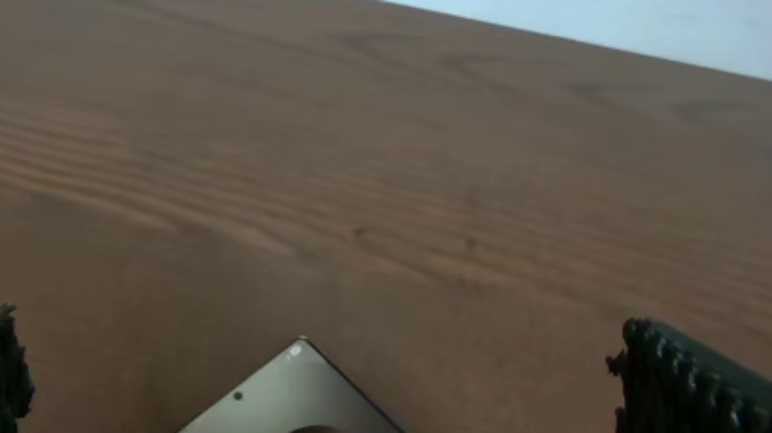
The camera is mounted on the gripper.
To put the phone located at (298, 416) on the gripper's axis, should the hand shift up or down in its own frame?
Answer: down
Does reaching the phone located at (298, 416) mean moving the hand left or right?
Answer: left
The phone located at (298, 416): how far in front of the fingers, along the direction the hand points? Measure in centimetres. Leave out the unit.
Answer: 9.2
